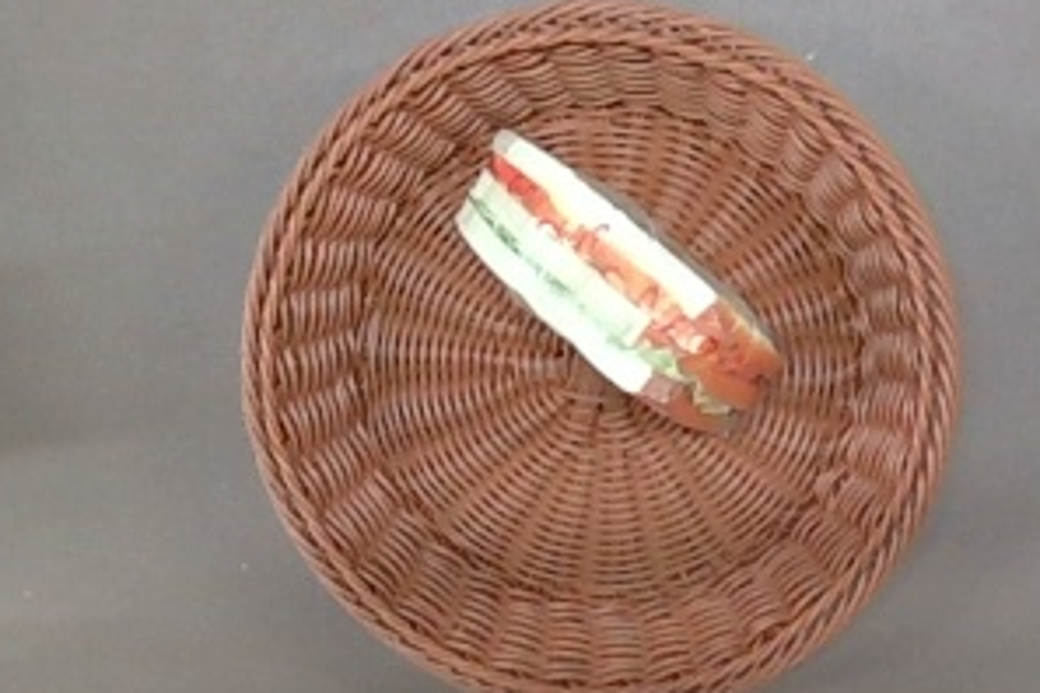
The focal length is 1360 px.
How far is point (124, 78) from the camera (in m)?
0.59
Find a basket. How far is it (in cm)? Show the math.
Pixel: (576, 554)
Endpoints: (348, 106), (853, 611)
Size in the image = √((853 − 348)² + (611 − 106)²) = 714 px
Physical size ≈ 29.0 cm
Depth = focal length × physical size / size in the image = 1360 × 29.0 / 714 = 55.2 cm
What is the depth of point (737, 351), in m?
0.49
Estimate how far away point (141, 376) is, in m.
0.61
